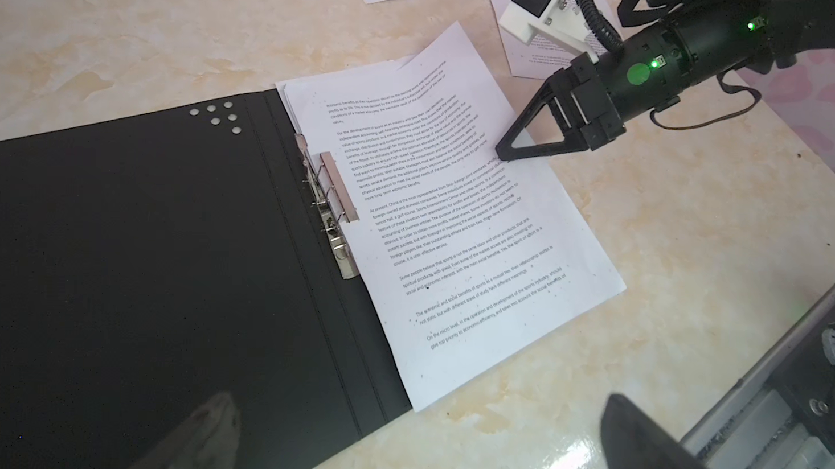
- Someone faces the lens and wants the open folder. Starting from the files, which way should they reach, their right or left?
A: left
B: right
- B
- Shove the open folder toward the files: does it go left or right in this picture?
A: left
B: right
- B
